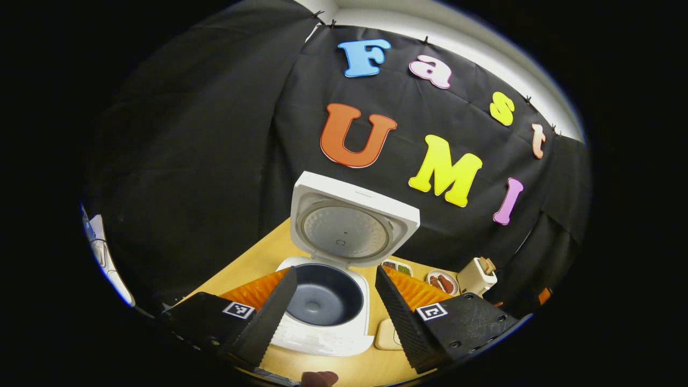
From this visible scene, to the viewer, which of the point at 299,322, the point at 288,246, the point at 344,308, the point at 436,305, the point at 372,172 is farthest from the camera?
the point at 372,172

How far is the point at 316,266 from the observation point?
1.224 feet

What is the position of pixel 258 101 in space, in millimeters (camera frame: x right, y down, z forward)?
(-344, -438, 548)

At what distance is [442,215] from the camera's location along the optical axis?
703 millimetres

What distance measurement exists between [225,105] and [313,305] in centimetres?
77.3

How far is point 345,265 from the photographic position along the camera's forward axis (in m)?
0.388

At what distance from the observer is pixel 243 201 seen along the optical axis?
2.332 feet

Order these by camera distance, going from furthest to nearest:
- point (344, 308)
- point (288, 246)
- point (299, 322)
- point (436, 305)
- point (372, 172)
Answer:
point (372, 172) → point (288, 246) → point (344, 308) → point (299, 322) → point (436, 305)

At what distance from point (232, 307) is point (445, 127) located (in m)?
0.855

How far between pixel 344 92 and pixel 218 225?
0.890 m

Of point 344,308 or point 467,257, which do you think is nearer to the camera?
point 344,308

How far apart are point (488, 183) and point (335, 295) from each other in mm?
855

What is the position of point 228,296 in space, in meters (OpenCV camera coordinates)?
(-0.075, 0.077, 0.075)

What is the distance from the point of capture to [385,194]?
0.730 meters

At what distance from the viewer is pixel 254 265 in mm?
439

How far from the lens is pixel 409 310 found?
7.2 cm

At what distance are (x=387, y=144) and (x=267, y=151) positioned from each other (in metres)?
0.540

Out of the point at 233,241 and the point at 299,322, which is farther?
the point at 233,241

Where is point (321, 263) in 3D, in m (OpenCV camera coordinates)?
(-0.051, 0.187, 0.384)

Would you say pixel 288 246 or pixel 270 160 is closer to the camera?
pixel 288 246

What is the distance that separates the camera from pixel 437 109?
58.4cm

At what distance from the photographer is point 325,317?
0.969 ft

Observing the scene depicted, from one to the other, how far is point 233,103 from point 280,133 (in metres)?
0.282
